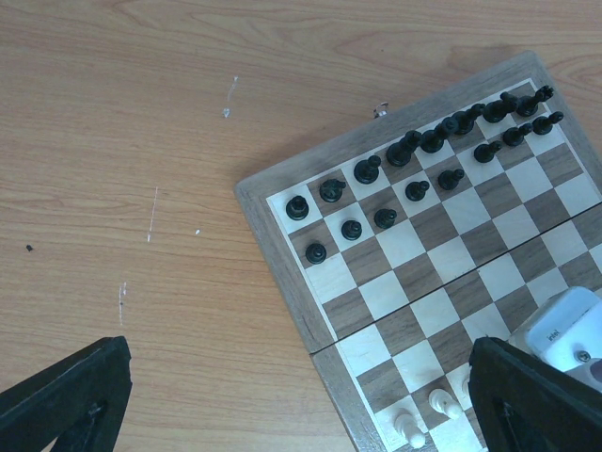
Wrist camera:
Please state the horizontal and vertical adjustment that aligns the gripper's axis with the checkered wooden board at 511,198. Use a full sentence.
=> The alignment correction needed for the checkered wooden board at 511,198 in the end effector's frame is 17.2 cm right and 3.2 cm down.
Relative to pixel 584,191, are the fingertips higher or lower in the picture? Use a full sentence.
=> The fingertips are lower in the picture.
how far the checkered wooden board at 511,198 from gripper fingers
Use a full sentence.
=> The checkered wooden board at 511,198 is located 27.3 cm from the end effector's fingertips.
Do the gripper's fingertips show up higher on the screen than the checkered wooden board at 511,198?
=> No.
